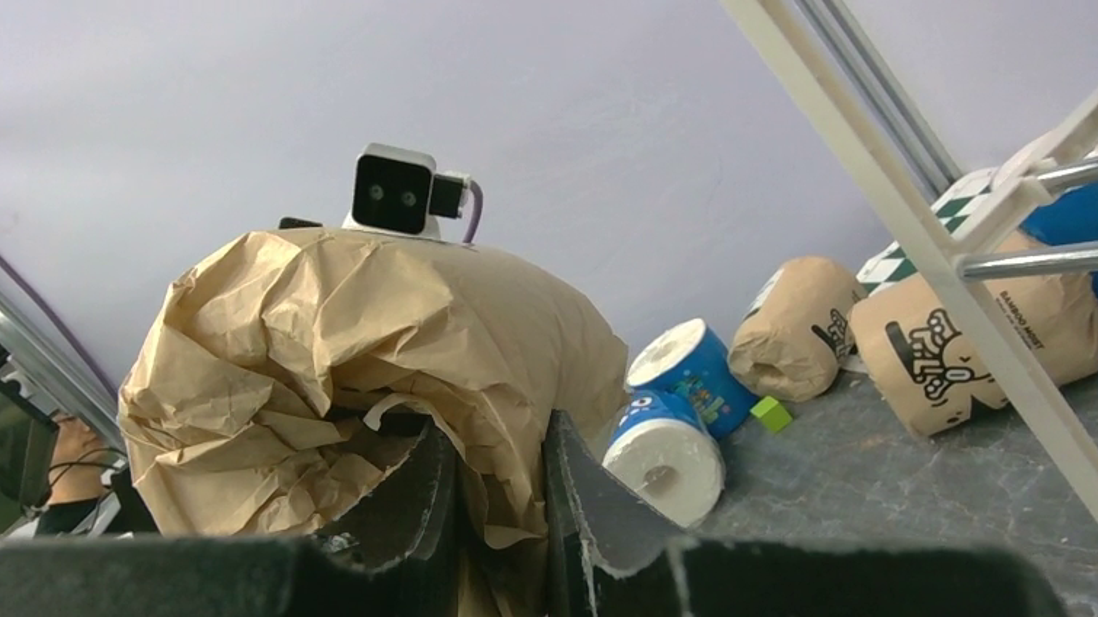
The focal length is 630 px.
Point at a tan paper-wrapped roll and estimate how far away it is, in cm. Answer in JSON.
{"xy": [790, 348], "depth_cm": 58.1}
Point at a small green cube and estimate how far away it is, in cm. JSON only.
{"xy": [770, 411], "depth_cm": 60.7}
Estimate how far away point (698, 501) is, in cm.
58.4
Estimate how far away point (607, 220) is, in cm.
80.8
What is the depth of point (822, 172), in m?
0.816
